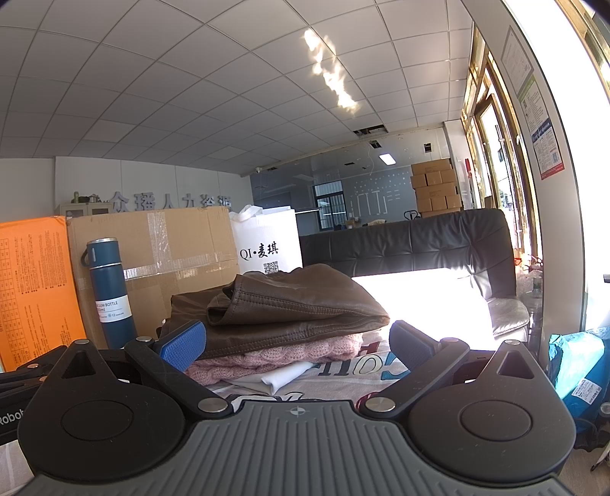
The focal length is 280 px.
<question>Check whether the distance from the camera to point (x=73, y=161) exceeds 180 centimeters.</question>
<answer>Yes</answer>
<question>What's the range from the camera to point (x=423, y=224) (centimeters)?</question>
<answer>153.4 centimeters</answer>
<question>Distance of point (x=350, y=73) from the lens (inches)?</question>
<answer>100.7 inches</answer>
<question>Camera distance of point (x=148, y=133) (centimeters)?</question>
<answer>309.9 centimeters</answer>
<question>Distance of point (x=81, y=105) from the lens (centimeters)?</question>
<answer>192.8 centimeters</answer>
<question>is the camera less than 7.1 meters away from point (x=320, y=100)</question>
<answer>Yes</answer>
